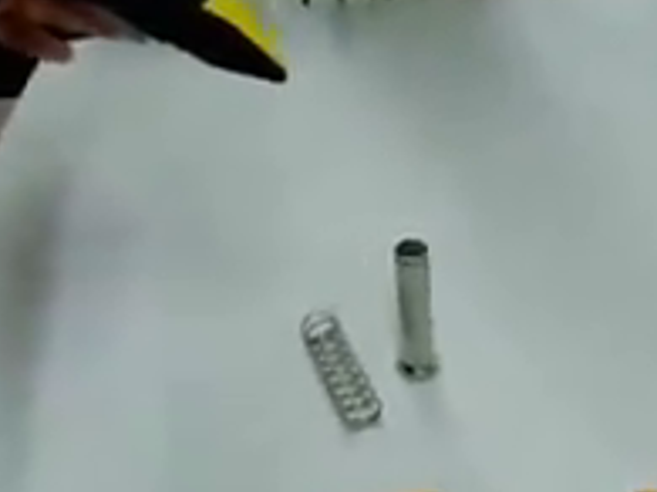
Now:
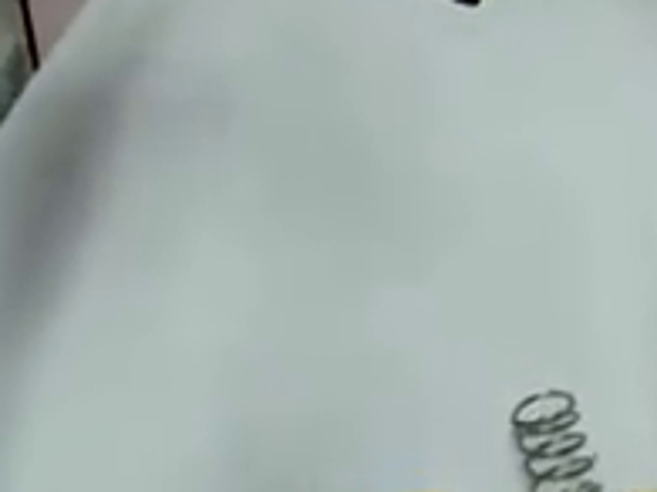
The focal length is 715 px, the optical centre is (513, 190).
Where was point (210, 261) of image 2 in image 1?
[114, 289]
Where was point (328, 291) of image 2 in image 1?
[188, 291]
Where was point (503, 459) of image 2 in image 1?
[300, 354]
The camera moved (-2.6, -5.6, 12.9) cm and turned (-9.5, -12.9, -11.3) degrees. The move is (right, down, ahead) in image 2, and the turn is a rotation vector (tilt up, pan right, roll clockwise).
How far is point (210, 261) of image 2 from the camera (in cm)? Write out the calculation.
Match in image 1: (114, 289)
Lens distortion: too large to triangulate
Depth by eye ≈ 19.3 cm
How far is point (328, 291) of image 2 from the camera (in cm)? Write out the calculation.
Match in image 1: (188, 291)
Lens distortion: too large to triangulate
Depth by eye ≈ 18.9 cm
